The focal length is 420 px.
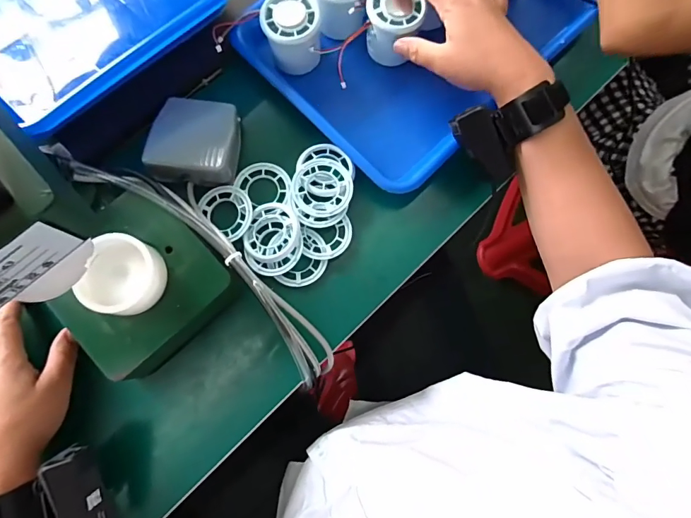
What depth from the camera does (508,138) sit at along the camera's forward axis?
368mm

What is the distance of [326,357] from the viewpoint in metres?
0.377

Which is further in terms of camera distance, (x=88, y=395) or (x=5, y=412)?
(x=88, y=395)

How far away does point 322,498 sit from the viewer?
1.187 feet

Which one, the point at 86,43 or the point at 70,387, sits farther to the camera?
the point at 86,43

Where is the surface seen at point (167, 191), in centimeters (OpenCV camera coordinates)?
(-15.8, -6.0, 36.9)

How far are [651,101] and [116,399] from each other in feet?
2.773

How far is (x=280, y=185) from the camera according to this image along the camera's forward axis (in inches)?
16.19

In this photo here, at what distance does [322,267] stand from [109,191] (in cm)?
20.3

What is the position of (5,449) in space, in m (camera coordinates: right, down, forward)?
(-0.247, 0.138, 0.301)

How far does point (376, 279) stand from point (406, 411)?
0.472 ft

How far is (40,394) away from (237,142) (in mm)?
272

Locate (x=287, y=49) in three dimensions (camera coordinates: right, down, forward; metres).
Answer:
(-0.058, -0.210, 0.417)

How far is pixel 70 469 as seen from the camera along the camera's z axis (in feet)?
0.971

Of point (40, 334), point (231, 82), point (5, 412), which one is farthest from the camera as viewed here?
point (231, 82)

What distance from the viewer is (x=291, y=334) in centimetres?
35.0

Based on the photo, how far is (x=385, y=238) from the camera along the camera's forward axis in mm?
458

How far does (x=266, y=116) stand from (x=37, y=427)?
13.68 inches

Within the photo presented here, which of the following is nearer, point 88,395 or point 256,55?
point 88,395

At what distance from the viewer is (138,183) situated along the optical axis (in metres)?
0.358

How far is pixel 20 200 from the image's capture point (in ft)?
0.498

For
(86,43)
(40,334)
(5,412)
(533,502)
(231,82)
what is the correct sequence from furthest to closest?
(86,43)
(231,82)
(40,334)
(5,412)
(533,502)

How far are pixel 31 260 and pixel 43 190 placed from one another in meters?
0.032
